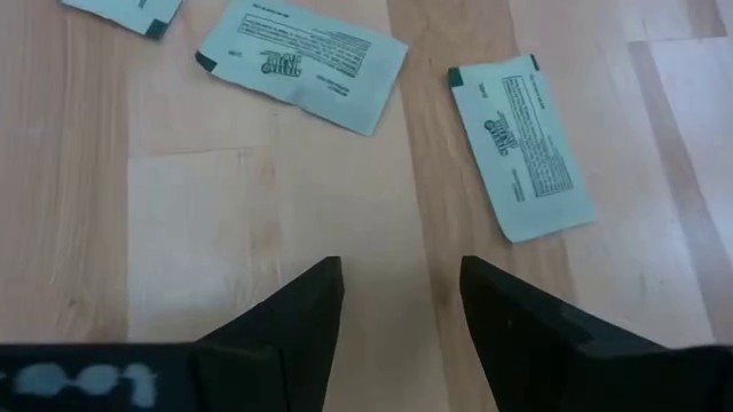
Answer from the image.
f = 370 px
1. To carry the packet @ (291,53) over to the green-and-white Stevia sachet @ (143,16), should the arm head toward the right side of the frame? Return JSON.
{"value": "no"}
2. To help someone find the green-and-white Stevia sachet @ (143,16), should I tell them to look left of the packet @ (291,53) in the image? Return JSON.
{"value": "yes"}
